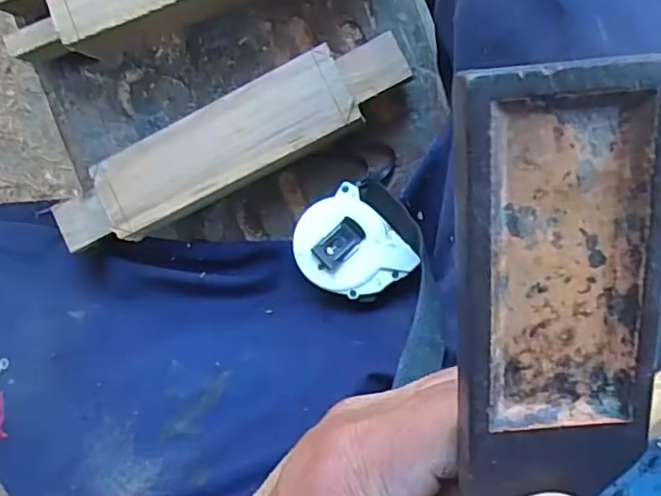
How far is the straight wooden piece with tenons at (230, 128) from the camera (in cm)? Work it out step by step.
Opposite edges: (60, 233), (400, 51)
True span ~ 24.8 cm
Span in pixels = sqrt((400 - 60)**2 + (233 - 51)**2) = 386 px
Focal length ~ 600 px
Distance from the camera = focal length * true span / span in pixels = 600 * 24.8 / 386 = 38.5 cm
